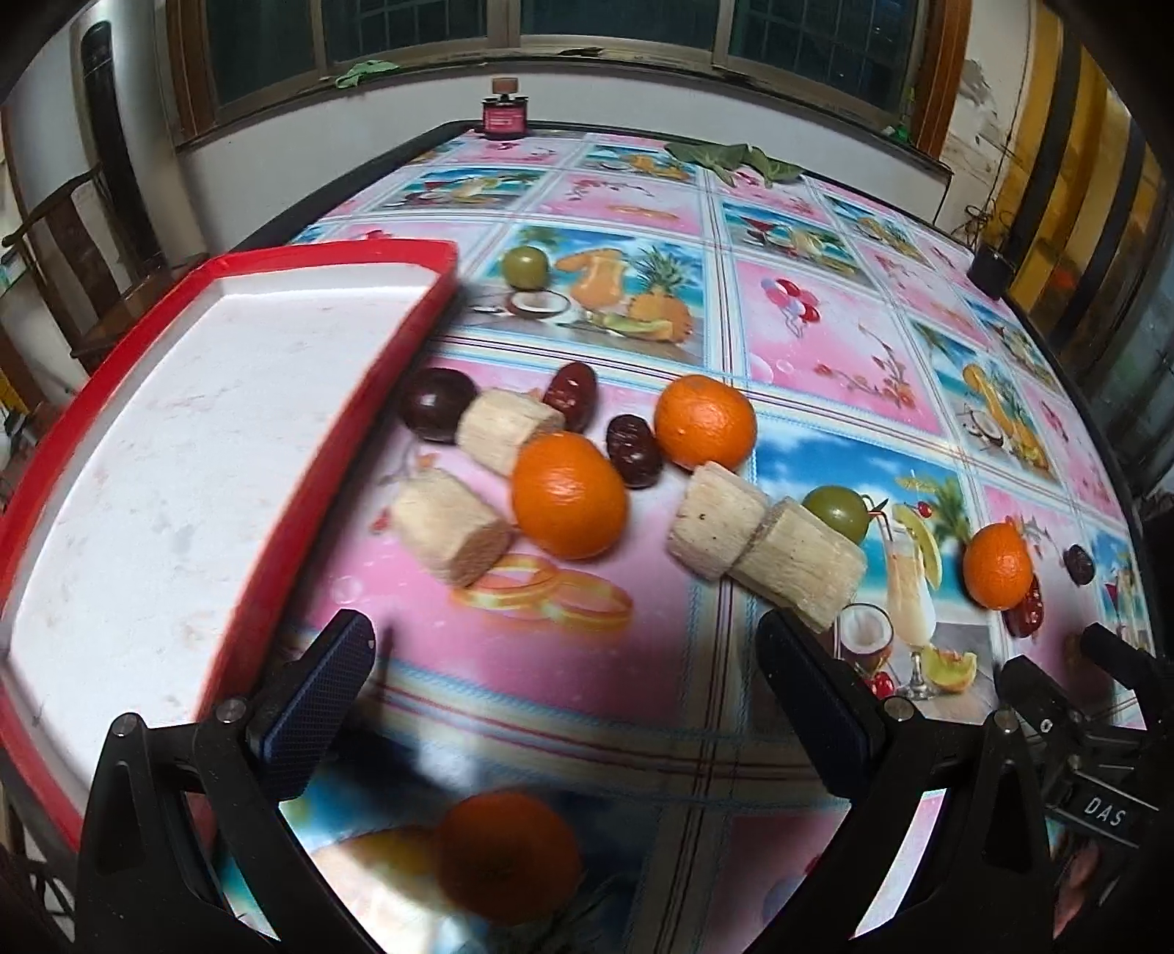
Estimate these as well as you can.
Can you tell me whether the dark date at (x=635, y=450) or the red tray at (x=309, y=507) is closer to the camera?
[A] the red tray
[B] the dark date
[A]

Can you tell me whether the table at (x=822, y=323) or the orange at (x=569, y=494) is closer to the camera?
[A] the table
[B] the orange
[B]

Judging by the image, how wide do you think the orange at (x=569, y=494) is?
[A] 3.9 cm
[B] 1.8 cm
[A]

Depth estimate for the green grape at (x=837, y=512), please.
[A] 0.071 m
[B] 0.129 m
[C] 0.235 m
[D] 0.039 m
[B]

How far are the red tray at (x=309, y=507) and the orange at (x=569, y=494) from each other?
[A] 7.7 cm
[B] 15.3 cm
[A]

